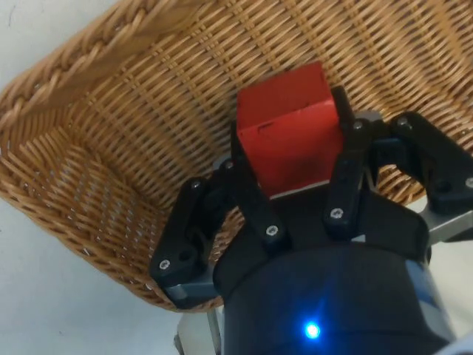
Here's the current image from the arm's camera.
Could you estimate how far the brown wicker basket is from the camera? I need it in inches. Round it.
The depth is 11 inches.
